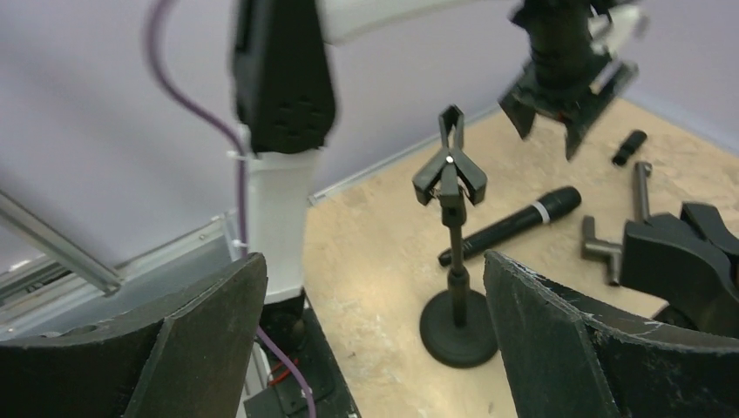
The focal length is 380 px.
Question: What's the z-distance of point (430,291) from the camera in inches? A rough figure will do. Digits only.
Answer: 22

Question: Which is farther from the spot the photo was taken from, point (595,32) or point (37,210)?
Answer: point (37,210)

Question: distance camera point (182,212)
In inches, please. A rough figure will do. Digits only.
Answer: 27

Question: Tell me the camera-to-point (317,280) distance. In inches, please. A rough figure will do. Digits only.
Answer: 24

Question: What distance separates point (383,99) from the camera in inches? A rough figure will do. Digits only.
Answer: 28

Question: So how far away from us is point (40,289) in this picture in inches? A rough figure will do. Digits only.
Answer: 27

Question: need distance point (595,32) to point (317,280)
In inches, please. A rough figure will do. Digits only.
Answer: 19

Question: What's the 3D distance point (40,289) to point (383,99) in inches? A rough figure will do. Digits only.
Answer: 29

